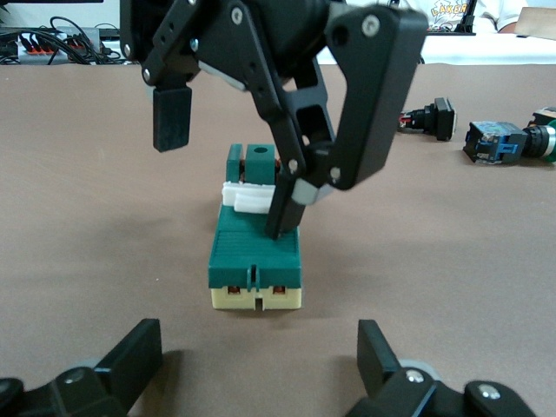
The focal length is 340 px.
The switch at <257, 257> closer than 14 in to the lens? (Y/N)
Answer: Y
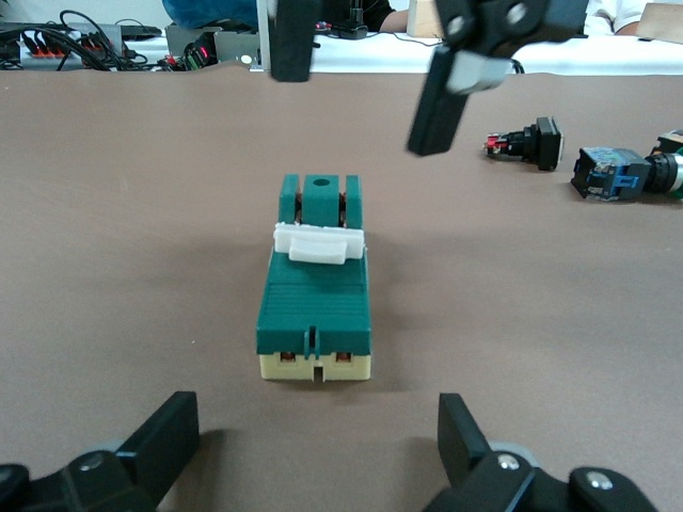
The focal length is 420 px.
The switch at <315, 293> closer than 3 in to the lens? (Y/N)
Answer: N
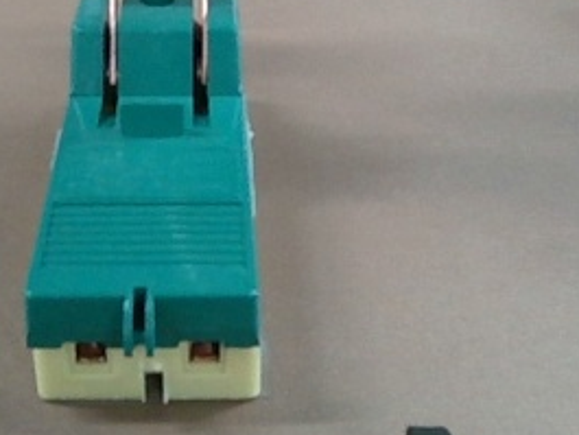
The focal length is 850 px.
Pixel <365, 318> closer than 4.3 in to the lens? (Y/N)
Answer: N
